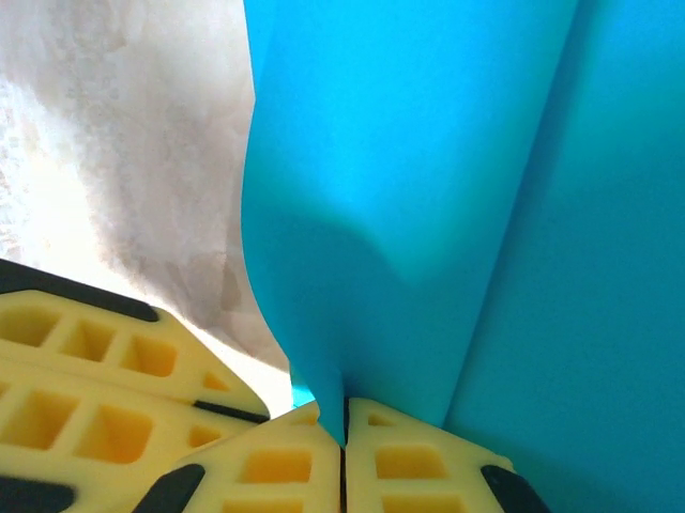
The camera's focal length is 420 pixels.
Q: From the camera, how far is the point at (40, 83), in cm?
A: 16.8cm
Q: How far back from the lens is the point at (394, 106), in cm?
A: 6.3cm
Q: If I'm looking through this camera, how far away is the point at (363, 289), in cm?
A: 7.5cm
